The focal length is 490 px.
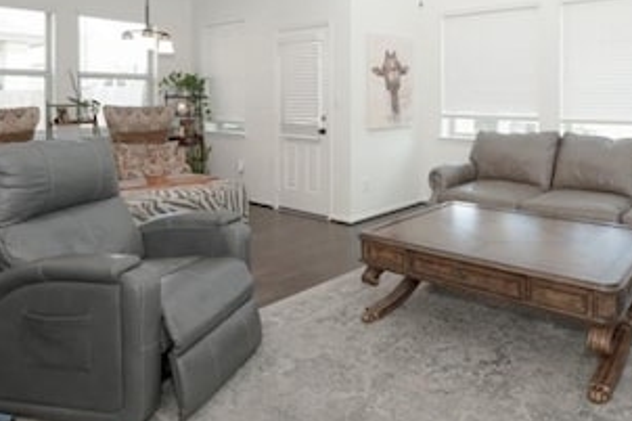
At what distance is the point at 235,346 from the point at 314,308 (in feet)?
2.56

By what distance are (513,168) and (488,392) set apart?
99.4 inches

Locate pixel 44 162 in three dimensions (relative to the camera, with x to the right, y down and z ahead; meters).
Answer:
(-1.18, -0.26, 2.59)

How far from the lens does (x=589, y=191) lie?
12.2 ft

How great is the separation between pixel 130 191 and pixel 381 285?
2002 mm

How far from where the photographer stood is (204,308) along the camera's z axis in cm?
231

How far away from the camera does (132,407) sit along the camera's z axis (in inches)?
85.5

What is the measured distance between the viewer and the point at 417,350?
2.59 m

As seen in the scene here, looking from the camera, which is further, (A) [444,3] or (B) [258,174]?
(B) [258,174]

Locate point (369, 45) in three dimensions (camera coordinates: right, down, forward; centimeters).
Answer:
(58, -175, 493)

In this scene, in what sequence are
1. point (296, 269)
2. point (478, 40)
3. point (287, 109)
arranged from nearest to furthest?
point (296, 269), point (478, 40), point (287, 109)

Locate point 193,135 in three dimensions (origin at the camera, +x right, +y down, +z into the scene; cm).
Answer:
(-147, -104, 671)

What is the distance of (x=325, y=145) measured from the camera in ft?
17.4

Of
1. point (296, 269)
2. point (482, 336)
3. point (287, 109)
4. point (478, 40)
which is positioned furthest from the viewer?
point (287, 109)

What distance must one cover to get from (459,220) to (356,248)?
1.41 m

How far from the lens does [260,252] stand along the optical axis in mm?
4369

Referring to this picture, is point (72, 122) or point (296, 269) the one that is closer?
point (296, 269)

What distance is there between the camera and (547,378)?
2.22 metres

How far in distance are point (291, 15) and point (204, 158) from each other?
2319mm

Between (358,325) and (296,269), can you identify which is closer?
(358,325)

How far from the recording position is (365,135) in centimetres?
515

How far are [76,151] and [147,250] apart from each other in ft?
2.01

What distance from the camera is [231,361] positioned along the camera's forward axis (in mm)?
2468
